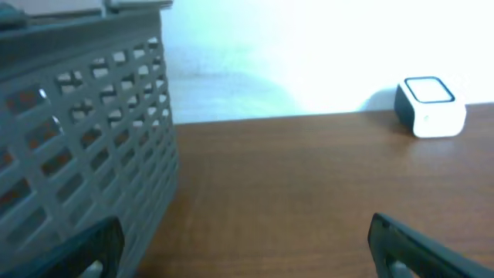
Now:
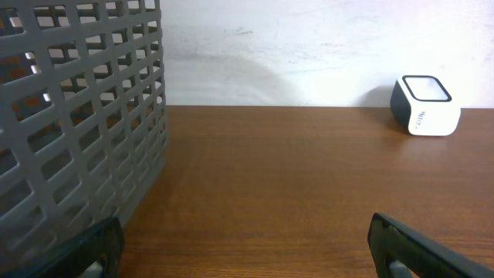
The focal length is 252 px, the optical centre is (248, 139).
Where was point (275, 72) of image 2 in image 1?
[277, 84]
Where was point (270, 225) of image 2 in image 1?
[282, 242]
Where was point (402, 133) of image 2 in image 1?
[408, 136]
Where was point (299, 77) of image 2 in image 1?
[301, 87]
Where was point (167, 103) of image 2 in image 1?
[175, 122]
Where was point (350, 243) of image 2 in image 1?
[362, 256]
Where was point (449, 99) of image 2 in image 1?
[453, 99]
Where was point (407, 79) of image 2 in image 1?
[409, 81]
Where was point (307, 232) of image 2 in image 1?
[319, 247]
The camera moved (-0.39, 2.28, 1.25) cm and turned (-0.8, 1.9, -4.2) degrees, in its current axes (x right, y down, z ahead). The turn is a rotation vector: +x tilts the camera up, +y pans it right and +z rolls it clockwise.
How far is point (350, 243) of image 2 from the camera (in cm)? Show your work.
In image 1: (362, 256)
Lens distortion: small
Without the rotation = (362, 256) rotated by (0.8, -1.9, 4.2) degrees = (343, 258)
Parallax in y = 258 - 243 = 15 px
Pixels from centre = 258 - 139 = 119 px
Depth = (focal length × move down - pixels from centre × move ahead) / parallax = (252 × 2.28 - 119 × 1.25) / 15 = (574.56 - 148.75) / 15 = 425.81 / 15 = 28.4 cm
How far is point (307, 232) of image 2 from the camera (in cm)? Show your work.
In image 1: (319, 247)
Lens distortion: small
Without the rotation = (319, 247) rotated by (0.8, -1.9, 4.2) degrees = (302, 247)
Parallax in y = 247 - 232 = 15 px
Pixels from centre = 247 - 139 = 108 px
Depth = (focal length × move down - pixels from centre × move ahead) / parallax = (252 × 2.28 - 108 × 1.25) / 15 = (574.56 - 135) / 15 = 439.56 / 15 = 29.3 cm
